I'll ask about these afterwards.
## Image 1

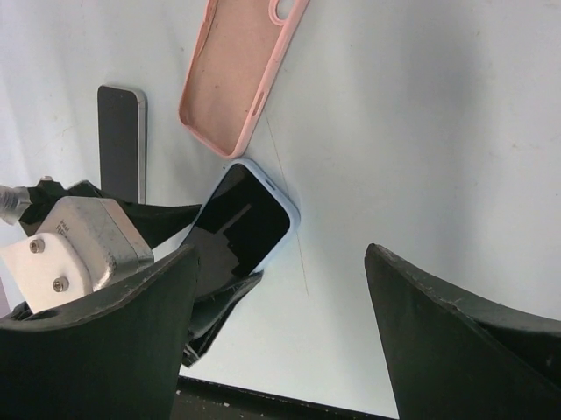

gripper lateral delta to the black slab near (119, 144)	left 6 inches
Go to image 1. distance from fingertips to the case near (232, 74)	7 inches
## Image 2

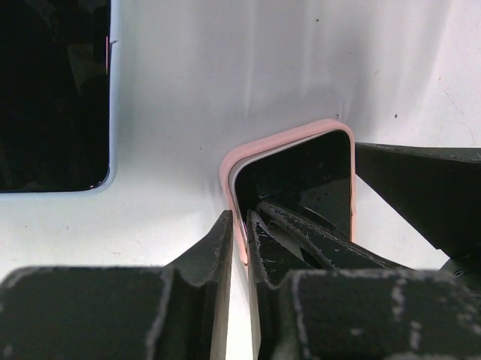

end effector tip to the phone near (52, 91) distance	4 inches
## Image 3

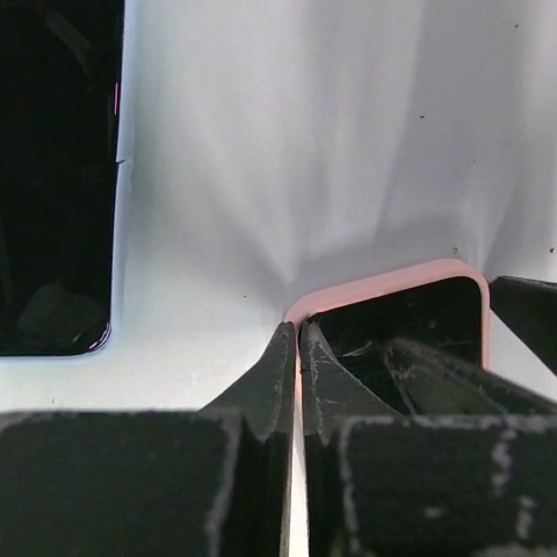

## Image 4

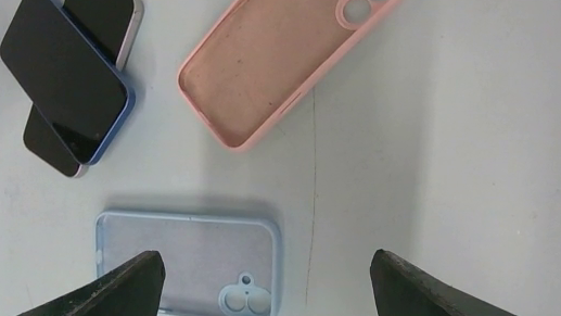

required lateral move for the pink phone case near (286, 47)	right
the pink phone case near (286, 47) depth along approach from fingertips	7 inches
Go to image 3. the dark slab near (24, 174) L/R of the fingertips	left
